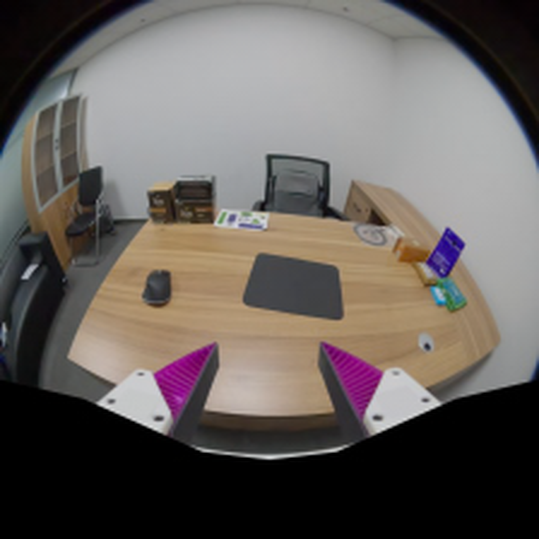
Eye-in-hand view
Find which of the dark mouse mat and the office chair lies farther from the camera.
office chair
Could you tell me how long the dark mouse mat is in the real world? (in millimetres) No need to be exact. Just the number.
258
